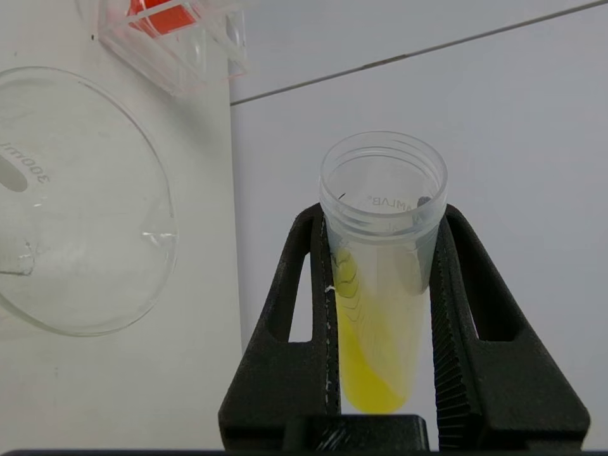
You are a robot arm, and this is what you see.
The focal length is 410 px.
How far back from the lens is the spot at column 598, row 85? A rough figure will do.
around 33 cm
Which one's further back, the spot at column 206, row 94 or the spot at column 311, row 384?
the spot at column 206, row 94
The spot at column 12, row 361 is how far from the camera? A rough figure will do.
around 21 cm
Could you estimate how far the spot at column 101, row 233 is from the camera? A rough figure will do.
around 27 cm
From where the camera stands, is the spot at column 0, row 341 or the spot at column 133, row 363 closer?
the spot at column 0, row 341
